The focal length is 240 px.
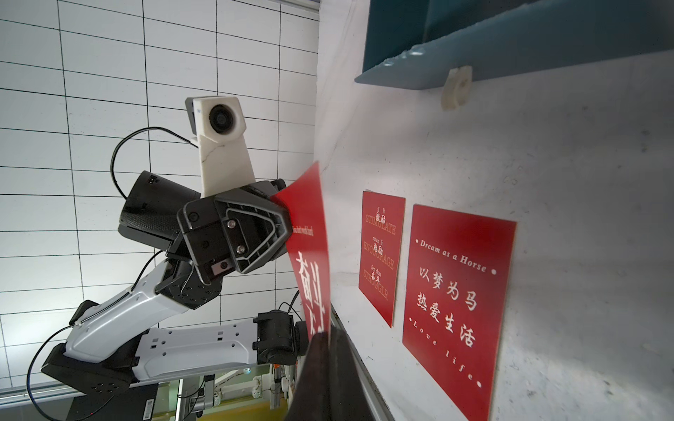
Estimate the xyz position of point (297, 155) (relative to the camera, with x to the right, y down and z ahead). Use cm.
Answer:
(-10.1, -16.2, 73.8)

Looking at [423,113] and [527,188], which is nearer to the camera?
[527,188]

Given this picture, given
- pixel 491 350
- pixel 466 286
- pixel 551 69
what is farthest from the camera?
pixel 466 286

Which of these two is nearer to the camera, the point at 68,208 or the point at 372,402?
the point at 372,402

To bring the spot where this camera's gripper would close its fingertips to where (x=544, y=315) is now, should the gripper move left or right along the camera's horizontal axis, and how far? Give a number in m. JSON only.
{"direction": "right", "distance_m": 0.118}

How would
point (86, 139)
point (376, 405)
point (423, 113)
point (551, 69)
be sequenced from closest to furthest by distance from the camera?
point (551, 69) < point (423, 113) < point (376, 405) < point (86, 139)

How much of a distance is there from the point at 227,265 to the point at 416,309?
0.18 m

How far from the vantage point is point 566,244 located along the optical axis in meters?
0.12

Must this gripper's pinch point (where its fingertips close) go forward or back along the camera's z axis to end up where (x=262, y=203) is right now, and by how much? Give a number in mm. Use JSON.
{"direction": "forward", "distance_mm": 71}

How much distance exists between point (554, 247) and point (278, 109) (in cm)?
70.7

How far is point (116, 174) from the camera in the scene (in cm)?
61.1

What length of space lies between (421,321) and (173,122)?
72.5 centimetres

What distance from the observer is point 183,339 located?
422mm

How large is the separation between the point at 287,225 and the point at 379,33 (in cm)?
17.8

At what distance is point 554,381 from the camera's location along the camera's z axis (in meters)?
0.12

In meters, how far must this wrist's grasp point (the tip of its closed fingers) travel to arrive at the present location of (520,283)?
0.12

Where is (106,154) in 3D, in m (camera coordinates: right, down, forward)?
(-0.572, -0.133, 0.602)

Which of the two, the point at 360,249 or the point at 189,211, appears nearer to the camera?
the point at 189,211

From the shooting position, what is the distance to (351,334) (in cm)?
38.7

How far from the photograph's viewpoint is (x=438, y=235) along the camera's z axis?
20.8 centimetres

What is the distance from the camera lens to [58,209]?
58.7cm

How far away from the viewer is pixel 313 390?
0.06 m

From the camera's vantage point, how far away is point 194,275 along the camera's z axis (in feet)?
0.94

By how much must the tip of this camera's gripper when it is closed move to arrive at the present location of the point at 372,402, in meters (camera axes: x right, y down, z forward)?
(0.057, 0.188, 0.218)

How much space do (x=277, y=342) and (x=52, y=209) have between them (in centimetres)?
65.4

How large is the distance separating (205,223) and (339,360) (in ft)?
0.52

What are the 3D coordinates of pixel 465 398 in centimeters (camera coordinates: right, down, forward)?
(10.2, 13.1, 17.6)
